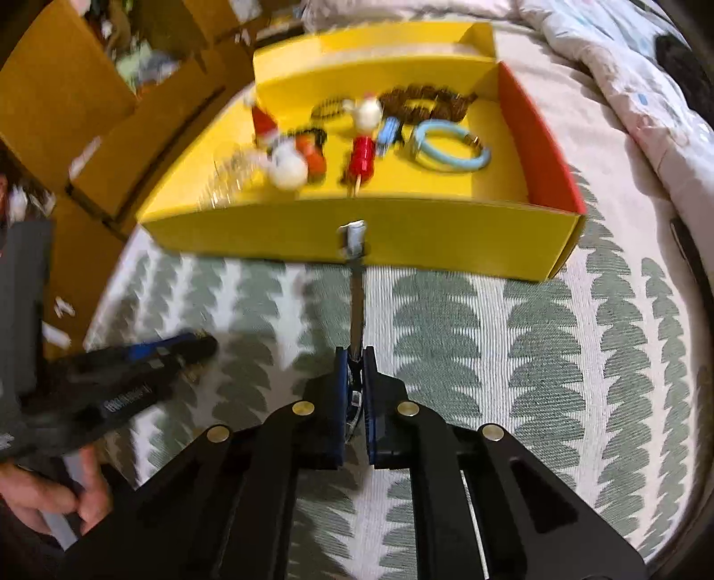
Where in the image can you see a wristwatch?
(355, 285)

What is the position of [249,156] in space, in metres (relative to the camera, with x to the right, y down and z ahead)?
(-0.084, -0.106, 0.196)

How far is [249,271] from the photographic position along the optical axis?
0.210 metres

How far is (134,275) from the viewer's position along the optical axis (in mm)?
254

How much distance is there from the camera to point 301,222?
146mm

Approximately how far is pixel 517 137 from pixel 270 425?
259 mm

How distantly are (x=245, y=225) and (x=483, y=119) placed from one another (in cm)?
24.1

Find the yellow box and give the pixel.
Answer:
(366, 236)

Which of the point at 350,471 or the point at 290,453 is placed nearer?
the point at 290,453

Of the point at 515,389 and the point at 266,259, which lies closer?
the point at 515,389

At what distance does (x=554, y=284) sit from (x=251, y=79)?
175.8cm

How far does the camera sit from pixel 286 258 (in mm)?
203

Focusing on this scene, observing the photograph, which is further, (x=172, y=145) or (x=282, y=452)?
(x=172, y=145)

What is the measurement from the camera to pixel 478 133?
0.666 feet

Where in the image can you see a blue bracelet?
[451,149]

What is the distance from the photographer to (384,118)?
23.5 cm

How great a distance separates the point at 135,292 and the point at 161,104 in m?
0.889

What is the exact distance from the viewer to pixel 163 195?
22.1 cm

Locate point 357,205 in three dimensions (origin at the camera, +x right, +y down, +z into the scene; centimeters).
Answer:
(0.2, -3.7, 12.4)

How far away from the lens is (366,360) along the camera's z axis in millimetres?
110
